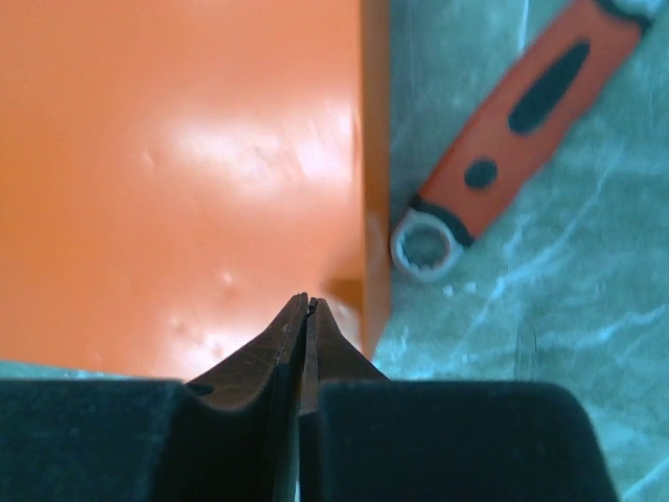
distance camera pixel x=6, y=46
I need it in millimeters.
about 175mm

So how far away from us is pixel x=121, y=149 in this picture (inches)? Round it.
about 7in

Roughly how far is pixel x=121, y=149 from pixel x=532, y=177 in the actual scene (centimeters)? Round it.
about 17cm

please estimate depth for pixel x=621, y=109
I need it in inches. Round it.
about 7in

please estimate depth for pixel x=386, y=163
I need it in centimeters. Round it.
about 20cm

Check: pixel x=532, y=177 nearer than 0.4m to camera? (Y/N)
Y

